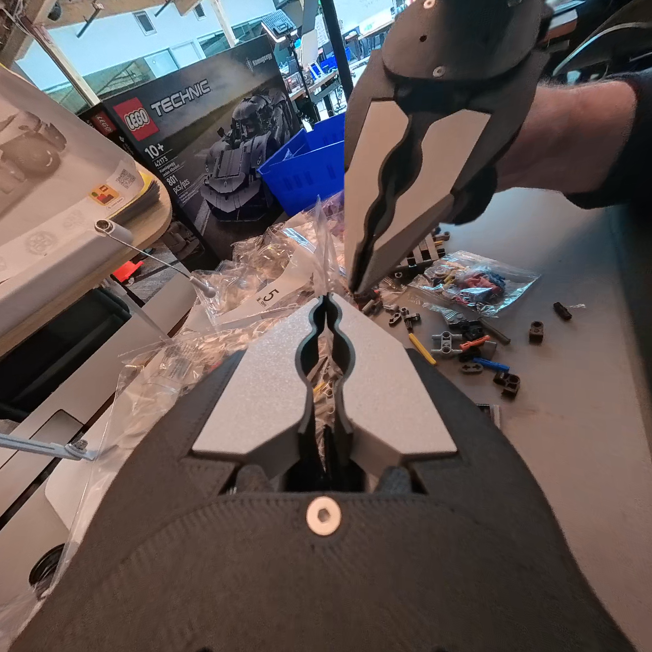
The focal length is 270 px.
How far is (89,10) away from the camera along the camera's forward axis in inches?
181.77

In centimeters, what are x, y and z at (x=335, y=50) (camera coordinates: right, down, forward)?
(4.0, -118.5, 117.9)

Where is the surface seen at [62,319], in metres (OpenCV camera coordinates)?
(-0.945, -0.022, 0.985)

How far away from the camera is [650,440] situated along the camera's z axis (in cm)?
15.1

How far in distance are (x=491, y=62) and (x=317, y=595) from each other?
200 millimetres

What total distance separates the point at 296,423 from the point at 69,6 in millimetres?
7957

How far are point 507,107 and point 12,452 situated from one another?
24.53 inches

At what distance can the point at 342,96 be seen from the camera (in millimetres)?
3580

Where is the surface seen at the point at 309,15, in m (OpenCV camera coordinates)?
(-0.155, -2.802, 2.477)

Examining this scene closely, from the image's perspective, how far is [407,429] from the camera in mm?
69

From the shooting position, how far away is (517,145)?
180 mm

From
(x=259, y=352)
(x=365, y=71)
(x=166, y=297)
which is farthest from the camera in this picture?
(x=166, y=297)

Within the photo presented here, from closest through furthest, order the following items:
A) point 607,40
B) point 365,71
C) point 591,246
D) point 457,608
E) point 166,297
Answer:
1. point 457,608
2. point 365,71
3. point 591,246
4. point 607,40
5. point 166,297

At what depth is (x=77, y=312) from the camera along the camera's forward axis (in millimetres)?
1011

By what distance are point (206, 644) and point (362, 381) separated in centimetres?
5.9

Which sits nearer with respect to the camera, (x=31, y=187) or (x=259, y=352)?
(x=259, y=352)

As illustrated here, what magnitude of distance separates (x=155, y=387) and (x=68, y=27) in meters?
7.70

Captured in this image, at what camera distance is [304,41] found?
257.4cm

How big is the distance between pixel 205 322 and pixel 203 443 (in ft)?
1.01

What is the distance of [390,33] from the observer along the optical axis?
0.15 meters

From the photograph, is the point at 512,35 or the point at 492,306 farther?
the point at 492,306

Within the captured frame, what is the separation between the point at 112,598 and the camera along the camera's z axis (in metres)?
0.04

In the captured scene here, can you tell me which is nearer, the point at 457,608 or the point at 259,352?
the point at 457,608
